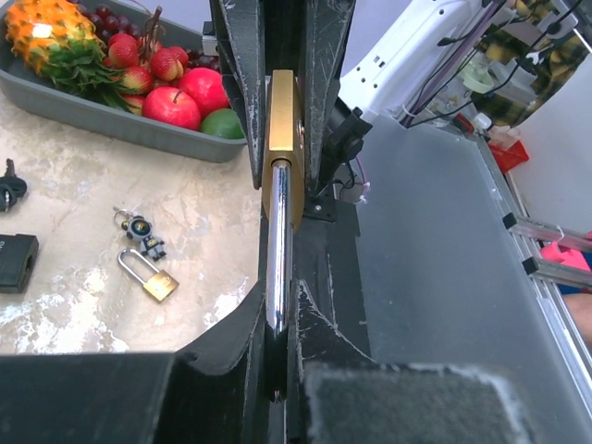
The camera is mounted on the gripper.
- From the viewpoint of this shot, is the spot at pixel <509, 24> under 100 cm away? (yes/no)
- Yes.
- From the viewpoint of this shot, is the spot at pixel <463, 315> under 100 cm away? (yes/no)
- Yes.
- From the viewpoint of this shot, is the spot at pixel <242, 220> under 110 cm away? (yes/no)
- Yes.
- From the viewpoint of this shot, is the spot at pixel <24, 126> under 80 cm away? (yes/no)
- Yes.
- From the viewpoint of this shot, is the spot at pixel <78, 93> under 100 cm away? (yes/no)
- Yes.
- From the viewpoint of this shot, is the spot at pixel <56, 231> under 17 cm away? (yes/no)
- No.
